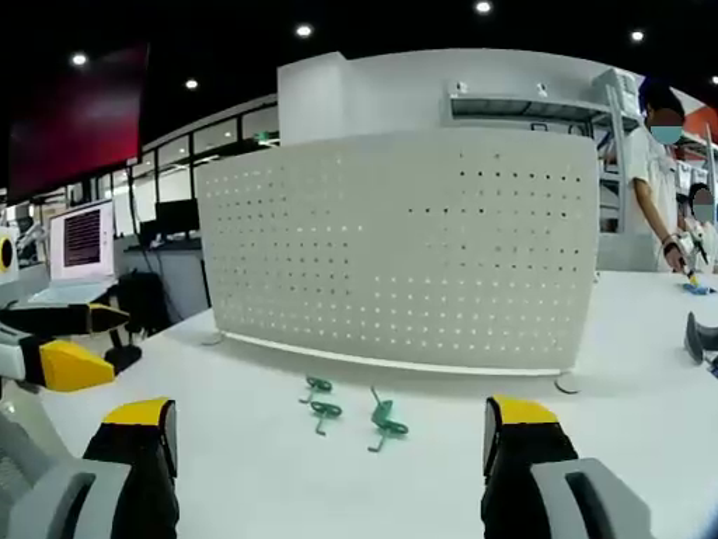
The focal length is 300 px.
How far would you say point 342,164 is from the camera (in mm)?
428

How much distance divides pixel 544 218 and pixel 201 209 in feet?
2.025

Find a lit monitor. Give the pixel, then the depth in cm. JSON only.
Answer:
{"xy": [83, 239], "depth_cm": 58.7}

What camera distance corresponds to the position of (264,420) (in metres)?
0.349

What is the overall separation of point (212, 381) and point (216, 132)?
442.3cm

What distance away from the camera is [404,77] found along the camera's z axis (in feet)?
8.014

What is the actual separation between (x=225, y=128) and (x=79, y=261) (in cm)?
390.3

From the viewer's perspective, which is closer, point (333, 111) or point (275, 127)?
point (333, 111)

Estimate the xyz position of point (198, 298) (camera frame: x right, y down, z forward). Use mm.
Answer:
(-1248, 232, 2072)

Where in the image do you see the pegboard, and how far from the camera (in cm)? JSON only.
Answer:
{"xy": [418, 247], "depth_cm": 42.5}

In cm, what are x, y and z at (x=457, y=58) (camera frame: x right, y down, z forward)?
(102.4, -203.5, 224.2)

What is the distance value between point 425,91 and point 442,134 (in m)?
2.602

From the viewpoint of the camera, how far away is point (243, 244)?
524 mm

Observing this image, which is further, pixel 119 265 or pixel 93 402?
pixel 119 265

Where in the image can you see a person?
(656, 184)

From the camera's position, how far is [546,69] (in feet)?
6.531

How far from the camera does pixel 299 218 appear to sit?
0.473m

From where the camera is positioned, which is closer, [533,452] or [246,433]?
[533,452]

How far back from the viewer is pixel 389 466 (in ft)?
0.896

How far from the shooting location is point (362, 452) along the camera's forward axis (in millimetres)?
297
